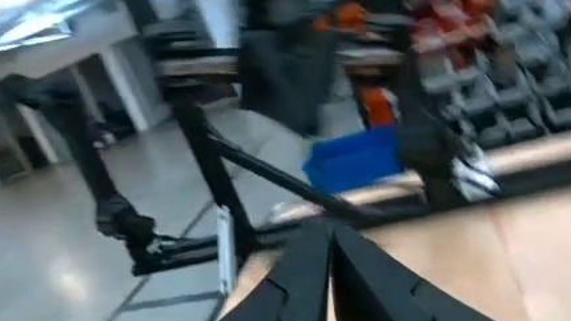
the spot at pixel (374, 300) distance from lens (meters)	0.068
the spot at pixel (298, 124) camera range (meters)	0.262
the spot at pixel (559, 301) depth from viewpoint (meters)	0.458
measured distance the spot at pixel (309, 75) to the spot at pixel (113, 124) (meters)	5.446
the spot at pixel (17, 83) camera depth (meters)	0.709
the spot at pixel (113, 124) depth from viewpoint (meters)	5.289
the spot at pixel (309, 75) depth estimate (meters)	0.287
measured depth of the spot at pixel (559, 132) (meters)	2.126
